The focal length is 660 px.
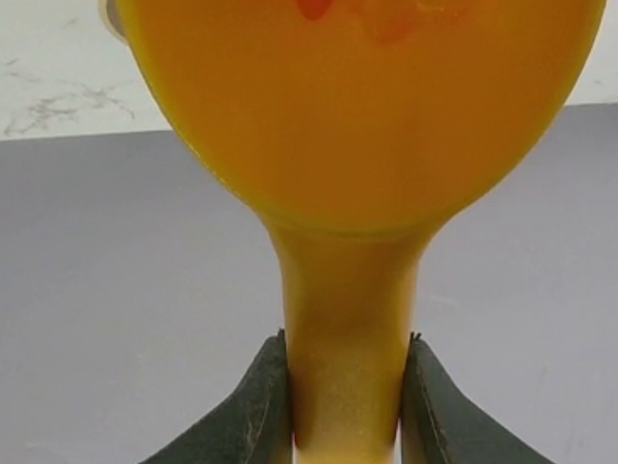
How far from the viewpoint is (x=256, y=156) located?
95 mm

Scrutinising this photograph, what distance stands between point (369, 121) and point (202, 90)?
0.02 meters

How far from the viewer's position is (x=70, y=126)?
41.0 cm

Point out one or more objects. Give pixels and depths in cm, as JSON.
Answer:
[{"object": "orange scoop", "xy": [344, 33], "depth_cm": 8.7}]

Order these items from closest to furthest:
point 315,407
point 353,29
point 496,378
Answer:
point 353,29 < point 315,407 < point 496,378

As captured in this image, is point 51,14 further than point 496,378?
No

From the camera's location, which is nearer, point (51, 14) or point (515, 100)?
point (515, 100)

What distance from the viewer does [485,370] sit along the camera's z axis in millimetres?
526

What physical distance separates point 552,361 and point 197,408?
294mm

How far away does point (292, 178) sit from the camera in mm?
96

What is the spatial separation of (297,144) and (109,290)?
40.9 cm

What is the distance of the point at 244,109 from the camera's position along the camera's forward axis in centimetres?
9.3

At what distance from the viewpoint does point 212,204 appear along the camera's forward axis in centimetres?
50.5

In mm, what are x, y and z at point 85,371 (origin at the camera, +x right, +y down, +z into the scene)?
(-152, 96, 460)

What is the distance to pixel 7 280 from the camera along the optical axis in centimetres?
46.2

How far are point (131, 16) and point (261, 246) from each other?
1.374ft

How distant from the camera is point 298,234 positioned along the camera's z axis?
10.2 cm

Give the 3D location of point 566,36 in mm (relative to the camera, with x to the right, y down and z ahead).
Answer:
(34, -26, 85)
